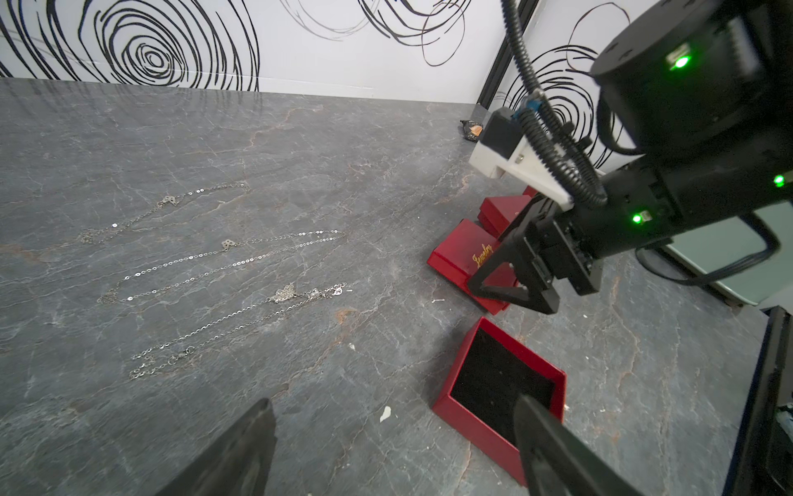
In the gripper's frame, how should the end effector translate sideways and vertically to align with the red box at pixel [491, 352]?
You'd move 8.3 centimetres right and 9.0 centimetres down.
